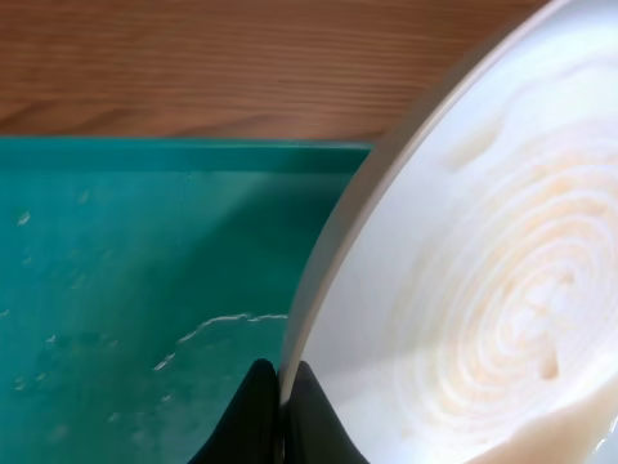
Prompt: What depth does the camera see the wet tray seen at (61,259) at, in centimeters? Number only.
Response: 22.3

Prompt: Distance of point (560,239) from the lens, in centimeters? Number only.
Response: 10.7

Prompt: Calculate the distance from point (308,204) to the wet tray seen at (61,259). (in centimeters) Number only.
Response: 14.4

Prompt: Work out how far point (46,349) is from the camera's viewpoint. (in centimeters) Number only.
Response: 22.0

